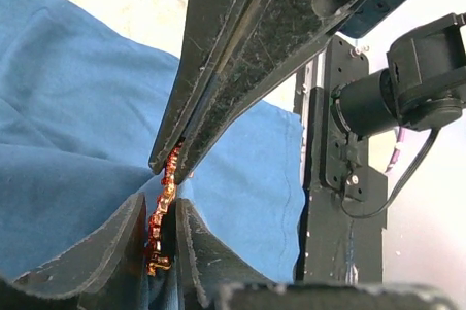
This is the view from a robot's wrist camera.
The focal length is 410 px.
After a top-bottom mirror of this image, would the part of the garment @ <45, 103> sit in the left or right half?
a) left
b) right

a)

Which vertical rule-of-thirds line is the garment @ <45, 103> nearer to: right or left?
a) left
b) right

a)

